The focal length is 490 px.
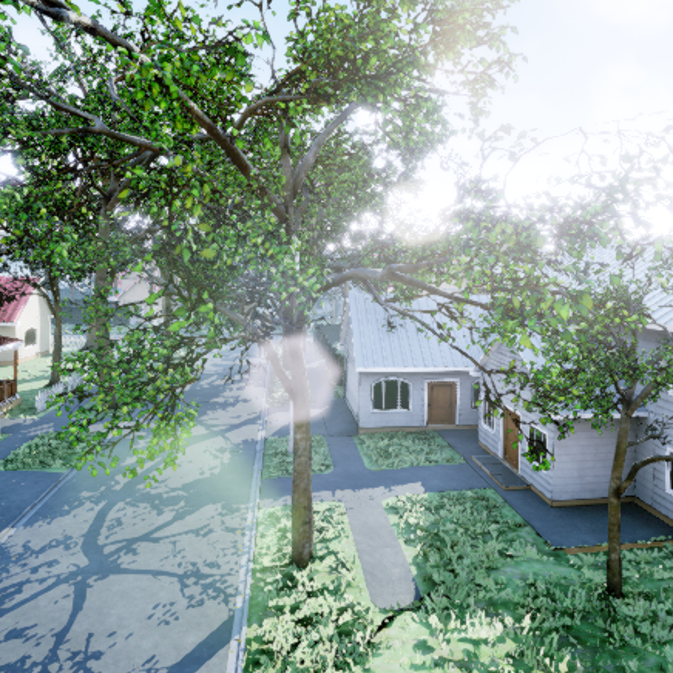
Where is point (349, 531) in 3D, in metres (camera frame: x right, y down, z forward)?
(0.44, 5.64, 15.23)

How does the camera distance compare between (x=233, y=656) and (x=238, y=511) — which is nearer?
(x=233, y=656)

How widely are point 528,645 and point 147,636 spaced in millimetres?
7834

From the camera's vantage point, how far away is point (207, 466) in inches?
803

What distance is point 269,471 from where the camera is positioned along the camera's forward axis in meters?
20.0

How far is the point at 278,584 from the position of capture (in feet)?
42.6

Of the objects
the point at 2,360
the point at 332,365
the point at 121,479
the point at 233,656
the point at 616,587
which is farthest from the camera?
the point at 2,360

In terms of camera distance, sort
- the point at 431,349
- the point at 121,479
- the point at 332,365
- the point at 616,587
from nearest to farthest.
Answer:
the point at 616,587 → the point at 121,479 → the point at 431,349 → the point at 332,365

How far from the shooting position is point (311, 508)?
13565mm

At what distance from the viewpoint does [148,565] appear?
1383cm

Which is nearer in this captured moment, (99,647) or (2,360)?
(99,647)

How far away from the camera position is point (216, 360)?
145 ft

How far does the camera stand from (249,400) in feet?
100

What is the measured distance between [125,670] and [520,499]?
477 inches

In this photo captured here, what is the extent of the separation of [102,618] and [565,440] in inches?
532

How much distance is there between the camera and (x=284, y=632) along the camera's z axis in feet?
37.3

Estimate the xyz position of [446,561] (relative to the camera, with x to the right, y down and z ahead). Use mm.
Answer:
(2904, 5728, 13345)

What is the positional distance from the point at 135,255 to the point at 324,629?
10806 millimetres

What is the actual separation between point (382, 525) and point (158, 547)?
250 inches

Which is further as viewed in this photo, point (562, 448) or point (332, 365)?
point (332, 365)

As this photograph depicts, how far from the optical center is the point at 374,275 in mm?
8508

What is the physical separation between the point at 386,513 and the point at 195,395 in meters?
18.5

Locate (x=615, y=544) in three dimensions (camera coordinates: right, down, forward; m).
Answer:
(6.50, 4.76, 11.70)
